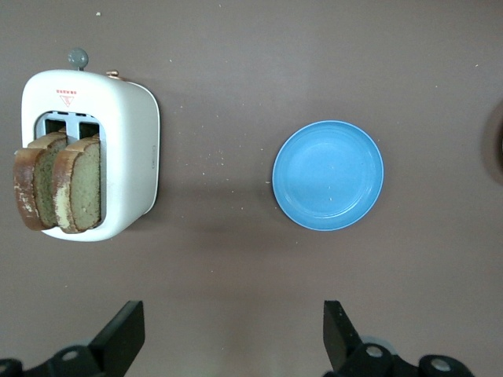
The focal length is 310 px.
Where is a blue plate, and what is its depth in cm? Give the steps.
Pixel: (328, 168)
Edges: (273, 175), (383, 175)
Span in the image = 383 − 273 = 110 px
True span ≈ 19.7 cm
Depth = focal length × true span ÷ span in the image = 310 × 19.7 ÷ 110 = 55.5 cm
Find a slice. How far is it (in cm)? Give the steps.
Pixel: (75, 174)
Edges: (75, 142), (77, 233)
Span in the image = √((77 − 75)² + (233 − 142)²) = 91 px
True span ≈ 10.4 cm
Depth = focal length × true span ÷ span in the image = 310 × 10.4 ÷ 91 = 35.4 cm
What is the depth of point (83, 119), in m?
0.375
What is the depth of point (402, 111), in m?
0.538
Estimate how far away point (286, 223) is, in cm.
57.8
